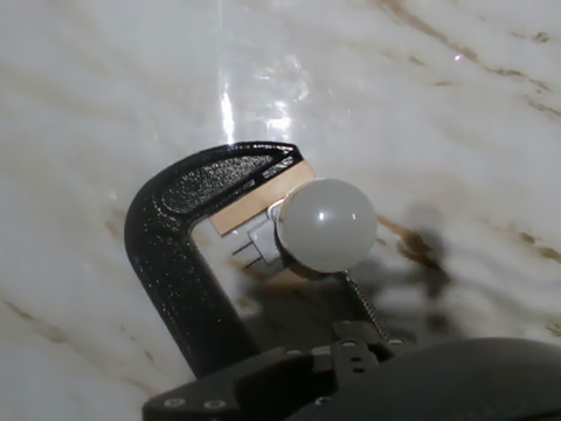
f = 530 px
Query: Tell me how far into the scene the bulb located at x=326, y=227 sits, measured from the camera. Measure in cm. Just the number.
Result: 26
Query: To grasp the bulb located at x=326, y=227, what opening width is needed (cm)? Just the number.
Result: 5
